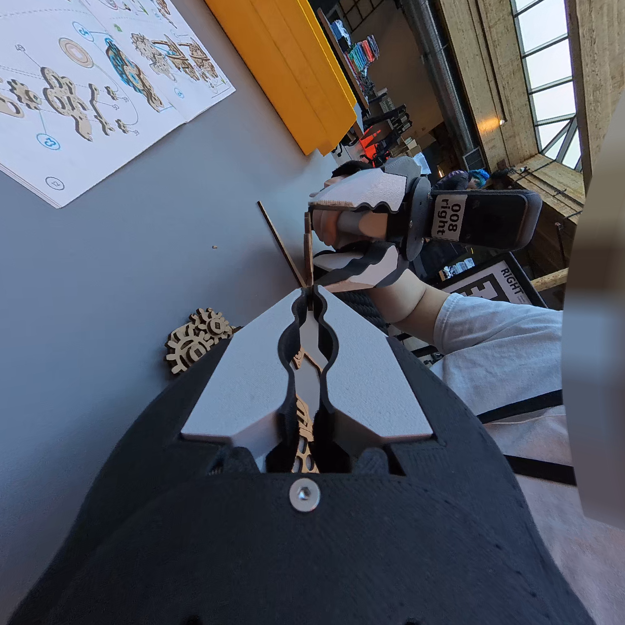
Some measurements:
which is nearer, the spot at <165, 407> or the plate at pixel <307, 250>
the spot at <165, 407>
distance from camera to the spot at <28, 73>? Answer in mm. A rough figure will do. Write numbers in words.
one hundred thirty millimetres
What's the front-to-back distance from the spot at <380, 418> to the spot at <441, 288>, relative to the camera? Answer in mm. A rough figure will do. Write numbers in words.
eight hundred sixty-four millimetres
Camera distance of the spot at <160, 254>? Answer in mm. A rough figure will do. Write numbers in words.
one hundred fifty-five millimetres
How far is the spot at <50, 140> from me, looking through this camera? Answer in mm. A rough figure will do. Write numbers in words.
one hundred twenty-eight millimetres
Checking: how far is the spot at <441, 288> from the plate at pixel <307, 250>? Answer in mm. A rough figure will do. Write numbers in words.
nine hundred sixteen millimetres
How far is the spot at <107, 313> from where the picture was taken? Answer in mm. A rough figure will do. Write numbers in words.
one hundred twenty millimetres
